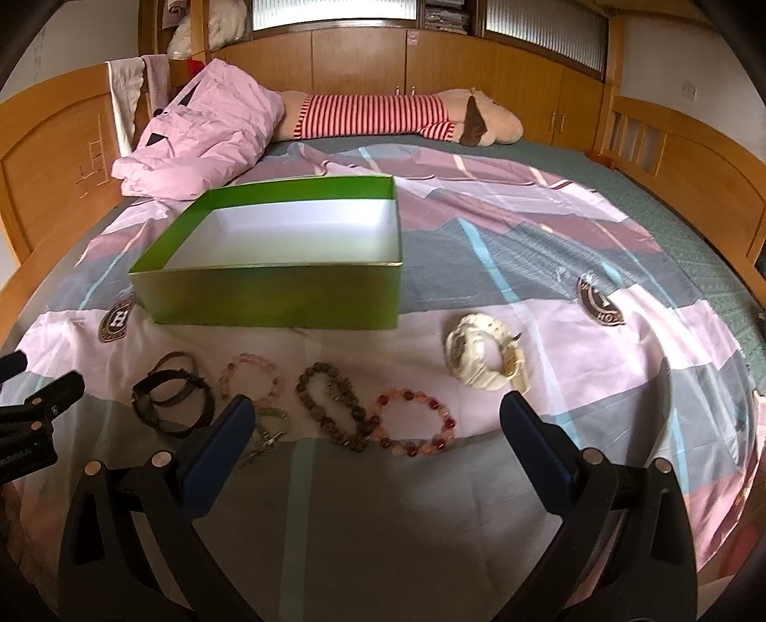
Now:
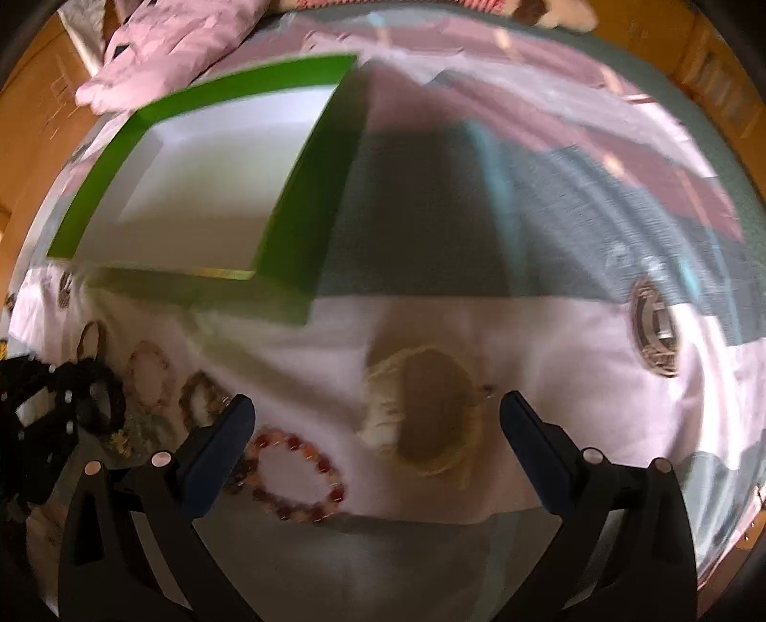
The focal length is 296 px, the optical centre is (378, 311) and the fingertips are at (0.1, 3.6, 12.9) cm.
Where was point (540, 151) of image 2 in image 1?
[502, 232]
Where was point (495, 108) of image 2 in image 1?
[470, 210]
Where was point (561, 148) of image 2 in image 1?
[513, 228]
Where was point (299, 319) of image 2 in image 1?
[392, 325]
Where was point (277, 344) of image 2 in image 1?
[379, 340]
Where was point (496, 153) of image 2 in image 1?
[476, 235]
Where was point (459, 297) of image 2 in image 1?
[481, 306]
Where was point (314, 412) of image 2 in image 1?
[416, 372]
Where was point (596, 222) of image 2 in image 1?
[545, 261]
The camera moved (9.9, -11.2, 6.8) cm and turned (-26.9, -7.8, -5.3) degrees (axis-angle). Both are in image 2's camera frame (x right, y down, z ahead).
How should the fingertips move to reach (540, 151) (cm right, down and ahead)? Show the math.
Match in image 1: (502, 232)
Lens distortion: too large to triangulate
Depth: about 20.0 cm
Right of the camera: about 14.1 cm
Down from the camera: about -13.9 cm
Offset = (right, down, depth) - fingertips = (14.1, -13.9, 20.0) - (0.1, 3.6, 12.9) = (14.0, -17.5, 7.1) cm
Would the fingertips close on that exact spot? no
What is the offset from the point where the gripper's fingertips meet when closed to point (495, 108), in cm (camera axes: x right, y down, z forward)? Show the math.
Match in image 1: (470, 210)
Lens distortion: too large to triangulate
Depth: about 21.1 cm
Right of the camera: about 10.9 cm
Down from the camera: about -18.9 cm
Offset = (right, down, depth) - fingertips = (10.9, -18.9, 21.1) - (0.1, 3.6, 12.9) = (10.8, -22.5, 8.2) cm
Would the fingertips close on that exact spot? no
